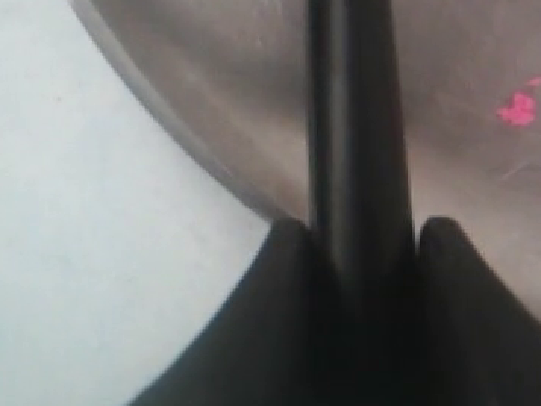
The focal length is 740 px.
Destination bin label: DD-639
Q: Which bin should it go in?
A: DD-639
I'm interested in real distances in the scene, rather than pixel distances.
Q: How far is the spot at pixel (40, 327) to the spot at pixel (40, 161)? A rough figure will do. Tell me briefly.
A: Best guess: 3 centimeters.
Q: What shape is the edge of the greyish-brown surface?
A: Curved, like an arc
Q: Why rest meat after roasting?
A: Resting helps the meat keep its juices when it is cut.
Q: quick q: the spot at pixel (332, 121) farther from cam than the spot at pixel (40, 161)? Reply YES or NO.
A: NO
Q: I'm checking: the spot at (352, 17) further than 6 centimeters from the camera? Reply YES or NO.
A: YES
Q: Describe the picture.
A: A blurry close-up shows dark gripper fingers around a black rod-like object, over a greyish-brown surface with a curved edge, a small pink mark and a pale area beside it.
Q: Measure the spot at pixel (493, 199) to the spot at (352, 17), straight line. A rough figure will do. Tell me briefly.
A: They're about 6 centimeters apart.
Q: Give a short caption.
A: Gripper close-up with a dark rod
